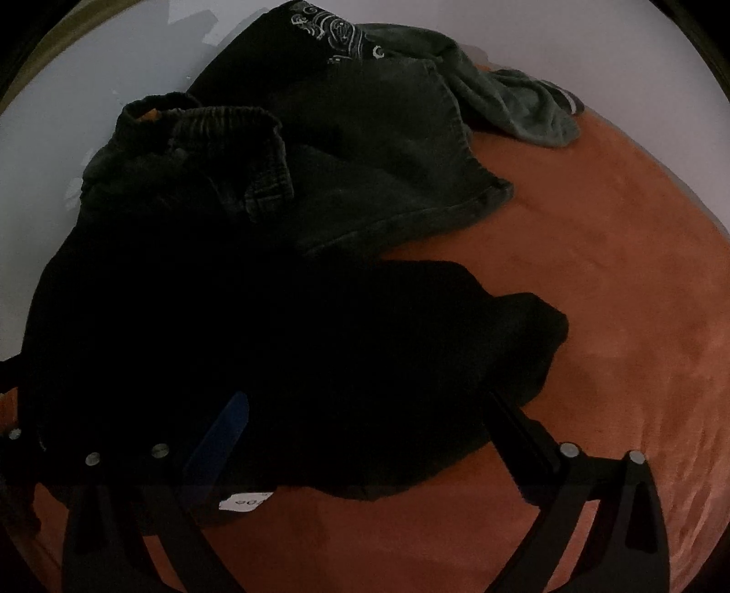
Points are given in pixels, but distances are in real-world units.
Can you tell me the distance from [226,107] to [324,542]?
35.2 cm

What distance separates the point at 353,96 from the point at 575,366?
33.1cm

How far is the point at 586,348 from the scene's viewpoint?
19.0 centimetres

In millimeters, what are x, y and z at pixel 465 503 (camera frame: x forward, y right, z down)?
(147, 68, 133)

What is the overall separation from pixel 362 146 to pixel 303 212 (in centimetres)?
10.9

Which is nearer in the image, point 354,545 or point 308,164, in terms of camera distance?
point 354,545

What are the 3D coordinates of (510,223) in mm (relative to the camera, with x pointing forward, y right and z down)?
(258, 153, -88)

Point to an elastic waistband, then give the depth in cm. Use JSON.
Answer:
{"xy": [205, 136], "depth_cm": 19.1}

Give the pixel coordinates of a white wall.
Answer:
[547, 27]

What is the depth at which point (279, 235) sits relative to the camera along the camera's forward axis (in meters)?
0.202

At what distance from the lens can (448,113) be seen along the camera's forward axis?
262 mm

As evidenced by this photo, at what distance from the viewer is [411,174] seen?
26.1cm

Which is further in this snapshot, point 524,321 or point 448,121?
point 448,121

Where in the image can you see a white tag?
(246, 501)

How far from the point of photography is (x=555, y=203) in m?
0.272

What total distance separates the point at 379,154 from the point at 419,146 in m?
0.050

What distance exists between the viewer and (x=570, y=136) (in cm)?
34.3

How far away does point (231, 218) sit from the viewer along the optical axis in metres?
0.200

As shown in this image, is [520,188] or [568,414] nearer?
[568,414]

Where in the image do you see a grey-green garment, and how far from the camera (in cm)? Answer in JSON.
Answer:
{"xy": [515, 109], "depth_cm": 32.3}

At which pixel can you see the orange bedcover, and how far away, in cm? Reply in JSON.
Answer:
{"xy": [593, 273], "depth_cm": 22.6}

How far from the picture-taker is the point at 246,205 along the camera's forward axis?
0.202 metres
